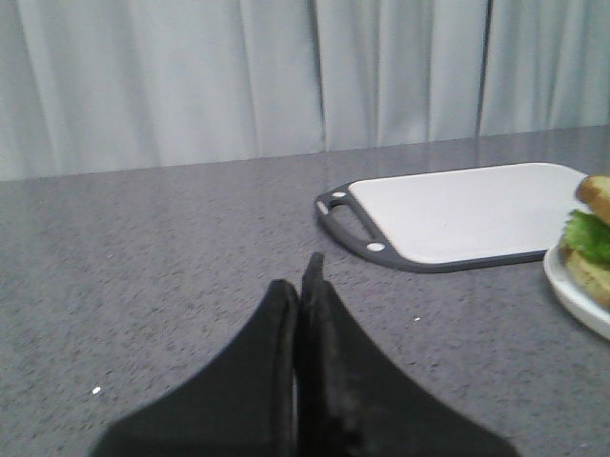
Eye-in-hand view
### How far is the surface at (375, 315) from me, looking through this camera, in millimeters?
Around 356 mm.

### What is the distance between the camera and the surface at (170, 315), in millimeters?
It's roughly 372 mm from the lens.

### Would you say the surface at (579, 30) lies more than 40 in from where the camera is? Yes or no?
no

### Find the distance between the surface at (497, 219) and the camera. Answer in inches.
That's 19.3 in.

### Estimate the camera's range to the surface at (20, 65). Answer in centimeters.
Roughly 66.7 cm.

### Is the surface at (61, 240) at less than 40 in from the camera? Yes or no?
yes

